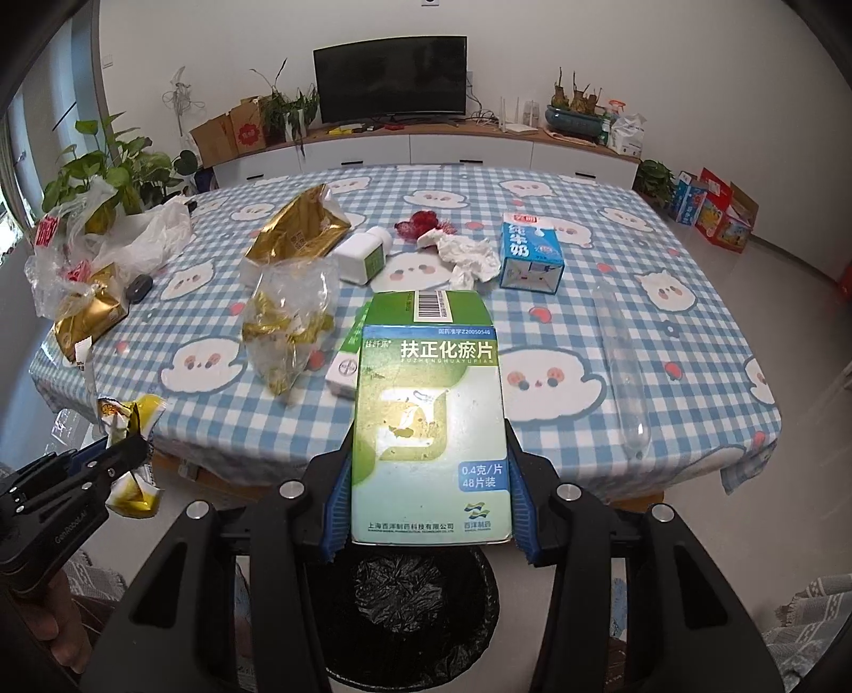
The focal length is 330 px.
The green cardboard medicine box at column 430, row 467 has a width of 5 cm.
